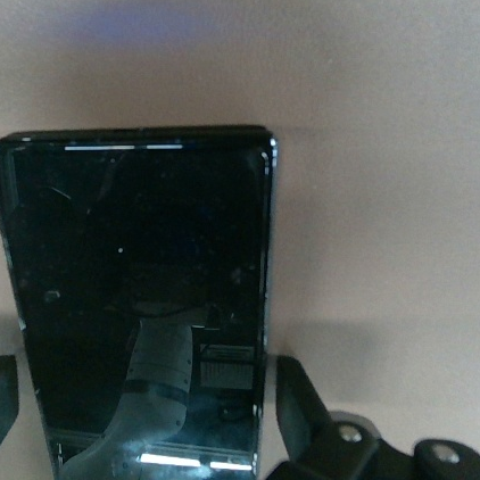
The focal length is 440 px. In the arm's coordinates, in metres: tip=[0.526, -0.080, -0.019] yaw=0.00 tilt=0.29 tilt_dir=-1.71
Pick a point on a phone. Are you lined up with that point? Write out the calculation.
Phone: pixel (135, 229)
Where the gripper would land: (151, 369)
Error right in the image ≈ 0.001 m
Error up in the image ≈ 0.070 m
Image right, in the arm's axes = (cos(yaw), sin(yaw)) = (cos(0.00), sin(0.00)) = (1.000, 0.000)
Image up, in the arm's axes = (-sin(yaw), cos(yaw)) = (0.000, 1.000)
Move = error right × image right + error up × image up = 0.001 × (1.000, 0.000) + 0.070 × (0.000, 1.000) = (0.001, 0.070) m
Goal = tip + move = (0.526, -0.080) + (0.001, 0.070) = (0.527, -0.010) m
Distance to move = √(0.001² + 0.070²) = 0.070 m
Lined up (within 0.02 m)? 0.070 ≥ 0.02, so no
